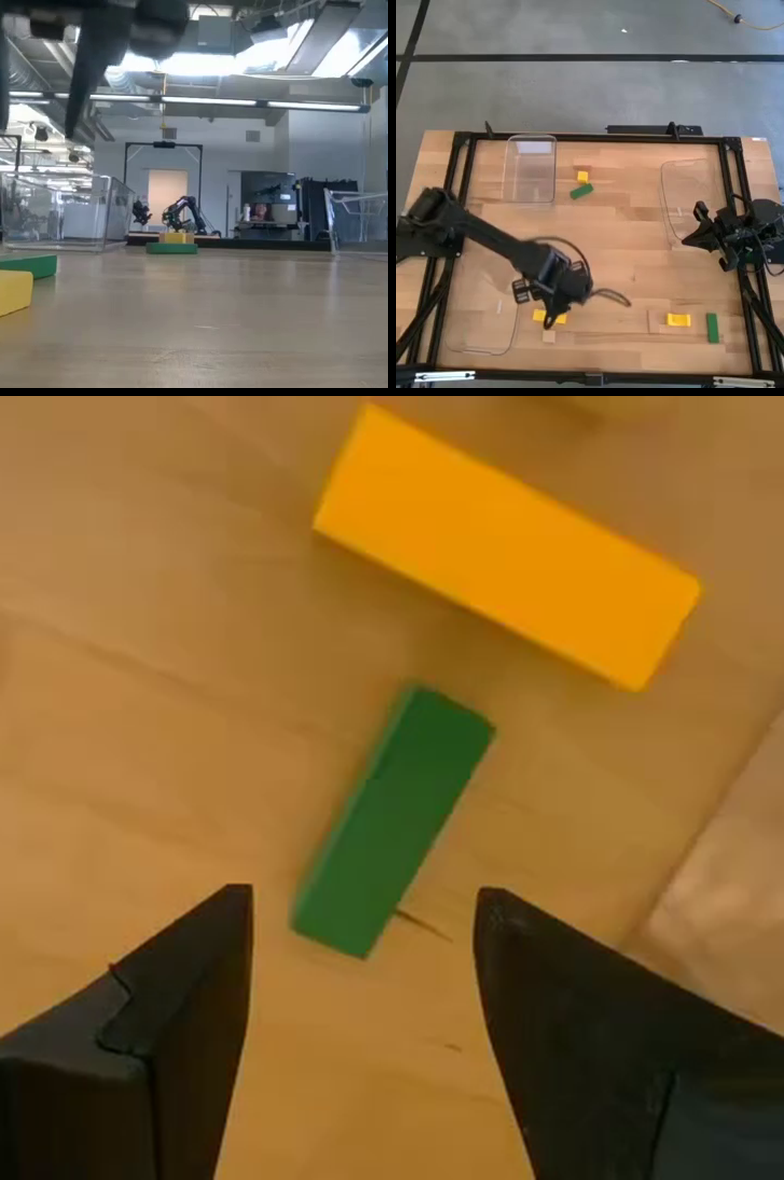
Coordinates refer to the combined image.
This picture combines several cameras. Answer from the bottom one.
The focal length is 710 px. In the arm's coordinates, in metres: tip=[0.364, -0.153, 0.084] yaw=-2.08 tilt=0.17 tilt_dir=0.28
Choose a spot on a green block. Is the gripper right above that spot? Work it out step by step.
Green block: pixel (392, 820)
Going straight down, the gripper lands at: (378, 787)
Offset right in the image: about 0.004 m
Offset up in the image: about -0.009 m
Image right, in the arm's axes = (cos(yaw), sin(yaw)) = (cos(-2.08), sin(-2.08)) = (-0.487, -0.873)
Image up, in the arm's axes = (-sin(yaw), cos(yaw)) = (0.873, -0.487)
Move = offset right * image right + offset up * image up = 0.004 * (-0.487, -0.873) + (-0.009) * (0.873, -0.487) = (-0.010, 0.001) m
New position = tip + move = (0.364, -0.153) + (-0.010, 0.001) = (0.354, -0.152) m
Distance to move = sqrt((-0.010)^2 + 0.001^2) = 0.010 m
Lined up (within 0.02 m)? 0.010 < 0.02, so yes
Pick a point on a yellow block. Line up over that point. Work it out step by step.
Yellow block: pixel (509, 546)
Going straight down, the gripper lands at: (378, 787)
Offset right in the image: about 0.032 m
Offset up in the image: about 0.065 m
Image right, in the arm's axes = (cos(yaw), sin(yaw)) = (cos(-2.08), sin(-2.08)) = (-0.487, -0.873)
Image up, in the arm's axes = (-sin(yaw), cos(yaw)) = (0.873, -0.487)
Move = offset right * image right + offset up * image up = 0.032 * (-0.487, -0.873) + 0.065 * (0.873, -0.487) = (0.041, -0.060) m
New position = tip + move = (0.364, -0.153) + (0.041, -0.060) = (0.405, -0.213) m
Distance to move = sqrt(0.041^2 + (-0.060)^2) = 0.073 m
Lined up before moving (within 0.02 m)? 0.073 >= 0.02, so no
